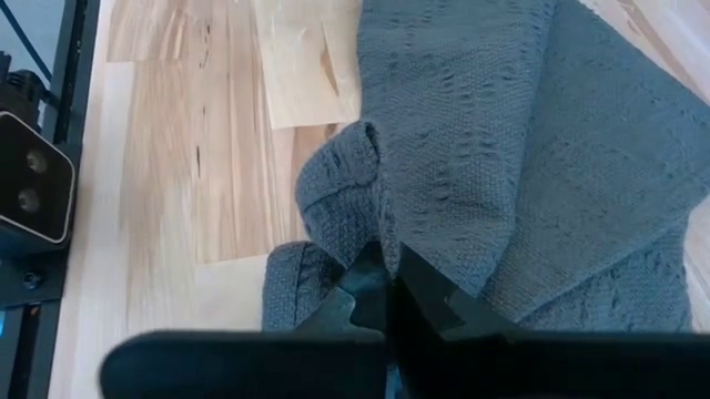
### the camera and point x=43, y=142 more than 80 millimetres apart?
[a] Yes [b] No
[a] Yes

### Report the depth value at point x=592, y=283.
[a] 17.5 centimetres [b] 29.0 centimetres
[a] 17.5 centimetres

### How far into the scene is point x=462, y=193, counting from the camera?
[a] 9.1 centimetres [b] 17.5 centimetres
[b] 17.5 centimetres

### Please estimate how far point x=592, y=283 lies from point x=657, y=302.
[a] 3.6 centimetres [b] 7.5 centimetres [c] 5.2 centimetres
[a] 3.6 centimetres

